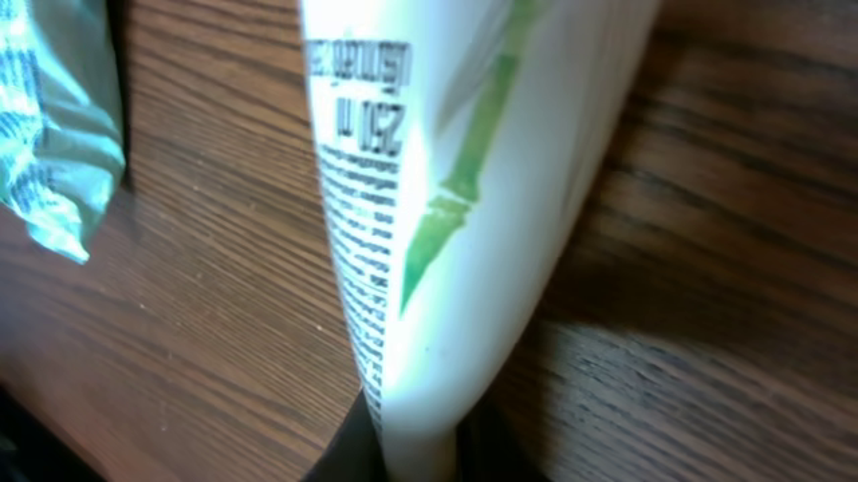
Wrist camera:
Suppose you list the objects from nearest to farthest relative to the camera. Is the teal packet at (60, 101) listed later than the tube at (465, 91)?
Yes.
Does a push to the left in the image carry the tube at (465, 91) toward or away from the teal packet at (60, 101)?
Toward.
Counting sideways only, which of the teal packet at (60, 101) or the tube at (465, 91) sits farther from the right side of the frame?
The teal packet.
